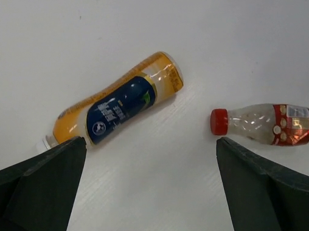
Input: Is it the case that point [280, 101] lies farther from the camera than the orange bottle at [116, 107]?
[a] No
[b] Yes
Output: b
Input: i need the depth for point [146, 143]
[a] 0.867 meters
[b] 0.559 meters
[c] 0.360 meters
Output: c
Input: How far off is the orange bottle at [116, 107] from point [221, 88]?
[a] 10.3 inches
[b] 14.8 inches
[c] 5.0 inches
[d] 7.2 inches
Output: d
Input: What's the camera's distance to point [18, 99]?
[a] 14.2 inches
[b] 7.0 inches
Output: a
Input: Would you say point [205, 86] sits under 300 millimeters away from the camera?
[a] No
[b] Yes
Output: a
